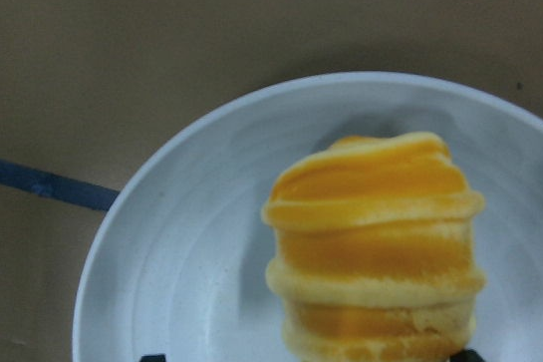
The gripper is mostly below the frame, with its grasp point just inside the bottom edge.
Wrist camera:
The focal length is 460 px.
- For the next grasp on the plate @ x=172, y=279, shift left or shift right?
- Left
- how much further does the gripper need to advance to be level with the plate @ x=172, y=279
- 0.8 inches
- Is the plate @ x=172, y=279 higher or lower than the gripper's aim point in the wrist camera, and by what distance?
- Up by 0.9 inches
